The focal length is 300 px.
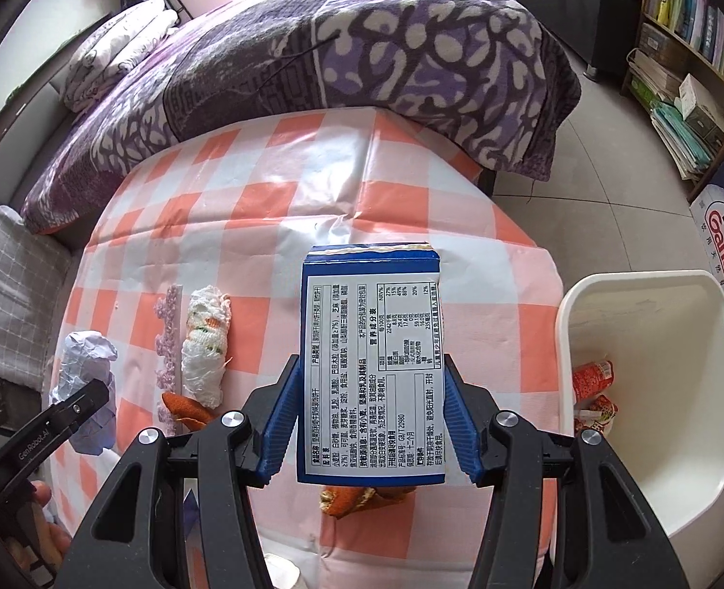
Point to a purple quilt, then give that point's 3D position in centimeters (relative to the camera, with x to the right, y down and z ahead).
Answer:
[323, 69], at (-4.9, -26.7, 28.0)

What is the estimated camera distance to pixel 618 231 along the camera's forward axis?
419mm

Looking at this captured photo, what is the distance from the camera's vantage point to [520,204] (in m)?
0.486

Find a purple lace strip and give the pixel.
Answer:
[167,340]

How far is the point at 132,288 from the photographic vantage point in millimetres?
258

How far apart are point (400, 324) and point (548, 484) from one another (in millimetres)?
144

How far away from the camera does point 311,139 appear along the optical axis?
10.65 inches

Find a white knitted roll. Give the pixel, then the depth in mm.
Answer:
[207,345], 181 mm

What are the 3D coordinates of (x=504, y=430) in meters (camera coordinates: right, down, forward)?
(0.039, 0.038, 0.070)

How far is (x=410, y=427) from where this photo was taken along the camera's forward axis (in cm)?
10.0

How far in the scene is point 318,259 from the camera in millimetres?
124

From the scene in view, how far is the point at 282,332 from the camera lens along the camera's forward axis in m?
0.200

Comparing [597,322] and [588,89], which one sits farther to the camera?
[588,89]

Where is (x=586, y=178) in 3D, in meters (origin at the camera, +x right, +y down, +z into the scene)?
(0.484, -0.249, 0.474)

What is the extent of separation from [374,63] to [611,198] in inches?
21.71

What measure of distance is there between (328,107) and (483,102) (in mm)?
187

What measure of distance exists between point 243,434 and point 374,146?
0.261 m

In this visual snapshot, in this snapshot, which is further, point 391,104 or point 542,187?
point 542,187

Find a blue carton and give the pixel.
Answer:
(372,359)

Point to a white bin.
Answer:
[663,456]

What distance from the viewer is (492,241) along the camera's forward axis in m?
0.206

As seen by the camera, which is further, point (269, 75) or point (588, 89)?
point (588, 89)
